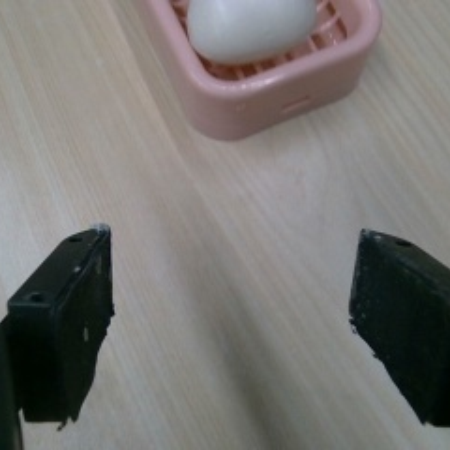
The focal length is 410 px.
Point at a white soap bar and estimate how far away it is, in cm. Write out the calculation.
Pixel: (240, 30)
Opposite edges: (188, 31), (312, 31)
Span in the image = 312 - 188 = 124 px
Actual span ≈ 4.8 cm
Depth = focal length * actual span / span in the image = 410 * 4.8 / 124 = 15.9 cm
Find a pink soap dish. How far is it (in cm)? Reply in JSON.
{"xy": [239, 98], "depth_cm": 15.8}
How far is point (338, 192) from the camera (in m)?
0.178
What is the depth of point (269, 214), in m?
0.177
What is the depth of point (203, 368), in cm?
16.3
